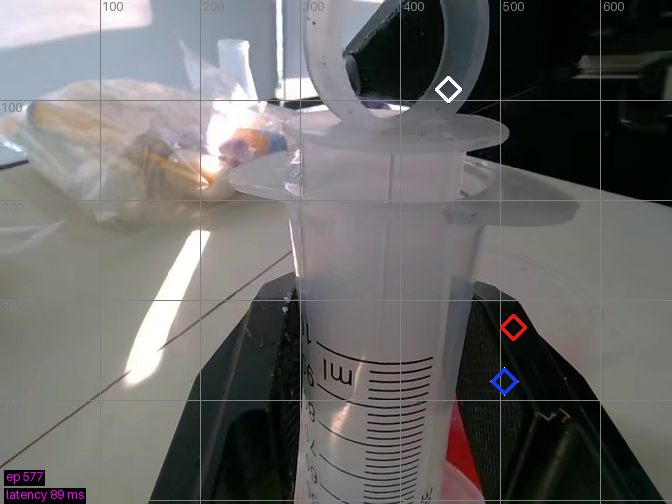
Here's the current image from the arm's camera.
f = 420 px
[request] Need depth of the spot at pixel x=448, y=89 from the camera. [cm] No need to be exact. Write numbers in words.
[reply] Eight centimetres
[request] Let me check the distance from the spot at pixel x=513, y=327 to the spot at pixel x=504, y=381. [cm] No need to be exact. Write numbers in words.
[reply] One centimetre
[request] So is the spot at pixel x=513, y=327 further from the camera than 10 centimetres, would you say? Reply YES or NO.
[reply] NO
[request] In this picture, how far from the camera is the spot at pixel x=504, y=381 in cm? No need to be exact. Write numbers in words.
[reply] Seven centimetres
